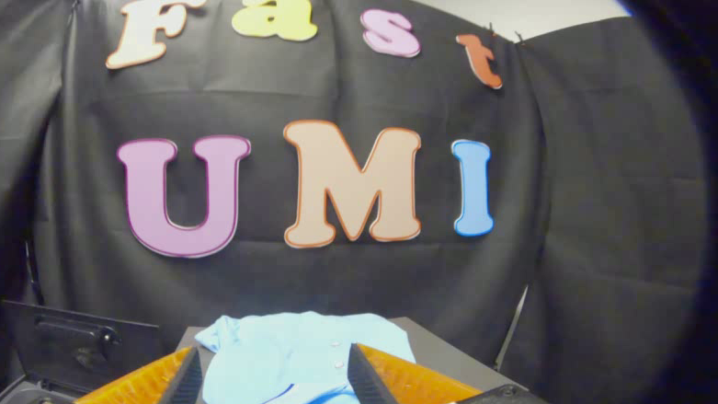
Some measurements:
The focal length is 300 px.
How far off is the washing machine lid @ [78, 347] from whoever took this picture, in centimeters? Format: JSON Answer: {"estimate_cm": 26.3}
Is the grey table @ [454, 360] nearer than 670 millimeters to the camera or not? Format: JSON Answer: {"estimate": true}
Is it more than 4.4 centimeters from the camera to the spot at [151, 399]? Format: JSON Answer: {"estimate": true}
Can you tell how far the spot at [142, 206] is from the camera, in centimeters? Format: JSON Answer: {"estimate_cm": 49.5}
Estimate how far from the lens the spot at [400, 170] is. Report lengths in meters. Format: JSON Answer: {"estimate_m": 0.679}
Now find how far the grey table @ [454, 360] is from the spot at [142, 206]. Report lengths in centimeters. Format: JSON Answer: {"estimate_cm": 62.3}
